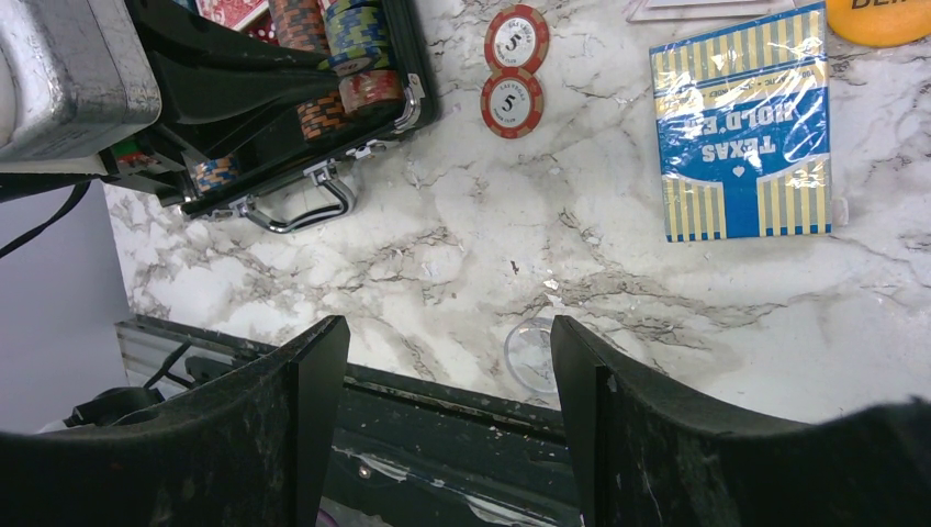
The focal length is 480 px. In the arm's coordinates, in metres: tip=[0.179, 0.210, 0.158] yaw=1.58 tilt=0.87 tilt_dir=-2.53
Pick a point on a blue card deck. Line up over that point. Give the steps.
Blue card deck: pixel (747, 126)
Going straight down, the gripper lands at: (605, 256)
Offset right in the picture ≈ 0.066 m
Offset up in the picture ≈ 0.065 m
Picture right, in the arm's axes = (cos(yaw), sin(yaw)) = (cos(1.58), sin(1.58)) = (-0.009, 1.000)
Picture up, in the arm's axes = (-sin(yaw), cos(yaw)) = (-1.000, -0.009)
Move = offset right * picture right + offset up * picture up = 0.066 * (-0.009, 1.000) + 0.065 * (-1.000, -0.009) = (-0.066, 0.065) m
New position = tip + move = (0.179, 0.210) + (-0.066, 0.065) = (0.113, 0.275) m
Distance to move = sqrt((-0.066)^2 + 0.065^2) = 0.093 m
Lined up already (within 0.02 m)? 0.093 >= 0.02, so no
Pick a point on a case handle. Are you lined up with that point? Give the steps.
Case handle: pixel (298, 214)
Going straight down, the gripper lands at: (605, 256)
Offset right in the picture ≈ -0.263 m
Offset up in the picture ≈ 0.015 m
Picture right, in the arm's axes = (cos(yaw), sin(yaw)) = (cos(1.58), sin(1.58)) = (-0.009, 1.000)
Picture up, in the arm's axes = (-sin(yaw), cos(yaw)) = (-1.000, -0.009)
Move = offset right * picture right + offset up * picture up = -0.263 * (-0.009, 1.000) + 0.015 * (-1.000, -0.009) = (-0.013, -0.263) m
New position = tip + move = (0.179, 0.210) + (-0.013, -0.263) = (0.166, -0.053) m
Distance to move = sqrt((-0.013)^2 + (-0.263)^2) = 0.263 m
Lined up (within 0.02 m)? 0.263 >= 0.02, so no
